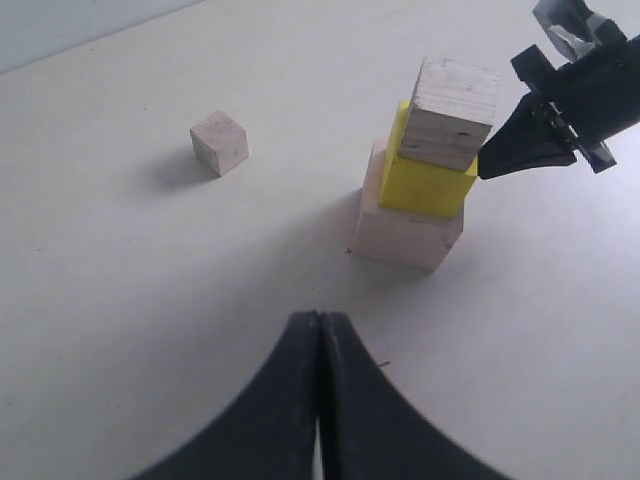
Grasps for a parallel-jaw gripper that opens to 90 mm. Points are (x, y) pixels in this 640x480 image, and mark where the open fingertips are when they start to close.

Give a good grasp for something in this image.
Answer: [[190, 162], [248, 136]]

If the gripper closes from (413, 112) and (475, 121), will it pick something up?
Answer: No

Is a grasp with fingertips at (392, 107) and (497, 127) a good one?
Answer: Yes

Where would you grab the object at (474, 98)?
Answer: [[392, 100], [497, 140]]

